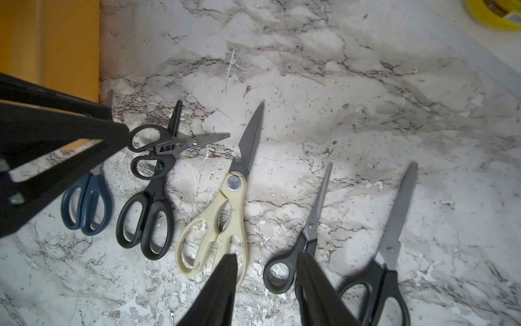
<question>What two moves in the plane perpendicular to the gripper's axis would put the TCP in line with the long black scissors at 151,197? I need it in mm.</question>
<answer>Move the gripper 132 mm to the left and 44 mm down.</answer>
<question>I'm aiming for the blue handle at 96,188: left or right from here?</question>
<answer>I'd say left.</answer>
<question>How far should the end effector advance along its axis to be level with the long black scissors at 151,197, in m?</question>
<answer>0.111 m.</answer>
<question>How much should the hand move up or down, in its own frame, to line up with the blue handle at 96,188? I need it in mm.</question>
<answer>The TCP, moving up or down in the end effector's frame to center on the blue handle at 96,188, needs to go 39 mm down.</answer>
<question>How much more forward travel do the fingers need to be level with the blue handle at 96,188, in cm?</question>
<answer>The blue handle at 96,188: 12.2 cm.</answer>
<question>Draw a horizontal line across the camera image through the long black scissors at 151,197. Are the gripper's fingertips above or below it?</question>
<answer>The gripper's fingertips appear below the long black scissors at 151,197 in the camera image.</answer>
